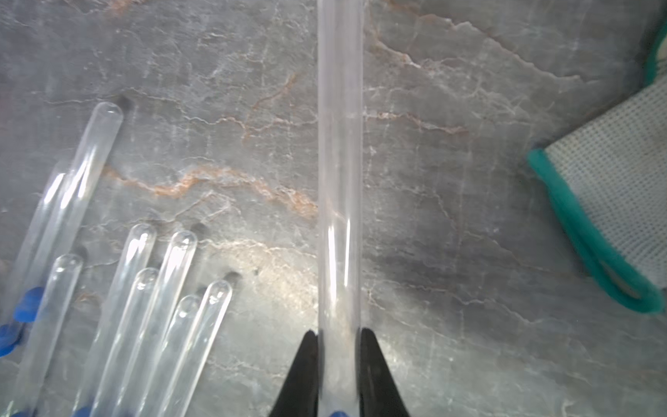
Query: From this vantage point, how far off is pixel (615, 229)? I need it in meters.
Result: 0.098 metres
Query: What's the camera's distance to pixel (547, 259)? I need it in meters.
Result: 0.114 metres
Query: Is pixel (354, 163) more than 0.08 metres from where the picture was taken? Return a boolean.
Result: True
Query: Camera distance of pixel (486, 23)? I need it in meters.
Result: 0.111 metres
